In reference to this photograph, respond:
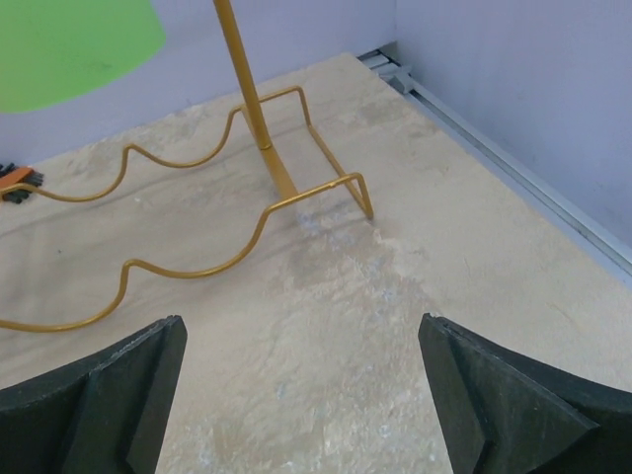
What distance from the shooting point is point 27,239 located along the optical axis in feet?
1.29

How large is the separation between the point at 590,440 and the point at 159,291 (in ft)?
1.00

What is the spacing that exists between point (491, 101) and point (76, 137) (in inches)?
17.75

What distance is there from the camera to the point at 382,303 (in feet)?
0.93

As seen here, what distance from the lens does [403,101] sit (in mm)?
445

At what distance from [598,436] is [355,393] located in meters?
0.20

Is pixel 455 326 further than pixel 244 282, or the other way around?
pixel 244 282

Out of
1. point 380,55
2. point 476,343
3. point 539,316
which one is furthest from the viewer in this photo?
point 380,55

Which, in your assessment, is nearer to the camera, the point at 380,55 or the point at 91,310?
the point at 91,310

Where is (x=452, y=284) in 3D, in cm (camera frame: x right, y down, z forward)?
(9.0, 3.2, 28.4)

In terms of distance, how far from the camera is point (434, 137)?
1.293 ft

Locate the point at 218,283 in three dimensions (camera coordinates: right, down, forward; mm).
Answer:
(-73, 35, 318)

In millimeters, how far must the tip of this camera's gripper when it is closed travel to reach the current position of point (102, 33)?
130

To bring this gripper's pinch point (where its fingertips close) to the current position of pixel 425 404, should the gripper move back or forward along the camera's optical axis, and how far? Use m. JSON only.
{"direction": "forward", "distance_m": 0.086}

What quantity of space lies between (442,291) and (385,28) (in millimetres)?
396

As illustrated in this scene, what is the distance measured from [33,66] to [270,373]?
197 mm

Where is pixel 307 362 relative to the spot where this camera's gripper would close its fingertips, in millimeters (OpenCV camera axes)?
(-1, 49, 115)

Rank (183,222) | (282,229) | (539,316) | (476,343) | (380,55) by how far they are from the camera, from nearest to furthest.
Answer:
1. (476,343)
2. (539,316)
3. (282,229)
4. (183,222)
5. (380,55)

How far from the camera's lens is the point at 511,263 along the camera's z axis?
28.8 cm

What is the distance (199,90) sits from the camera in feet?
1.66

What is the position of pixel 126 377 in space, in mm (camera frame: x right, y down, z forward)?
(-45, 34, 101)

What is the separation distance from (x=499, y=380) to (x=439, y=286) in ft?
0.65

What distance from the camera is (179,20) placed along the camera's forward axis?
1.484 feet

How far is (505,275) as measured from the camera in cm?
28.3

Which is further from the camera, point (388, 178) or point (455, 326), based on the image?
point (388, 178)

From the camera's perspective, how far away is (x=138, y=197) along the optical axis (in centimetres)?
40.7

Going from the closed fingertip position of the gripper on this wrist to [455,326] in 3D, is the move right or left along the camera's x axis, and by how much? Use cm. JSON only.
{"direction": "right", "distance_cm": 4.7}
